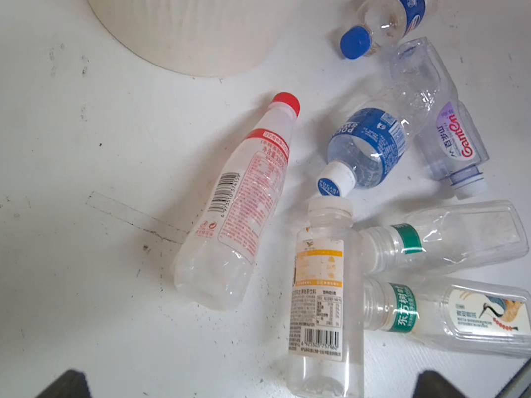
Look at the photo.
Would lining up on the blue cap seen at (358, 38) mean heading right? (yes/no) yes
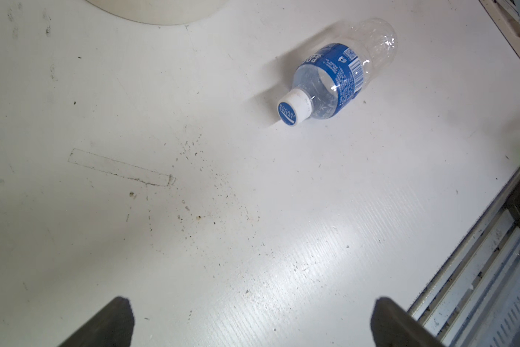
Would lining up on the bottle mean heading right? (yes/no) yes
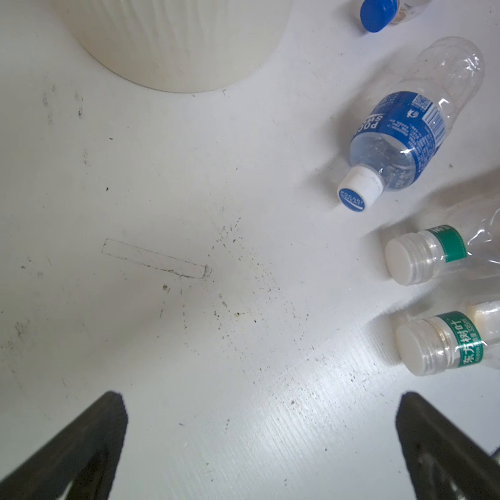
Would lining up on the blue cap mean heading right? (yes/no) yes
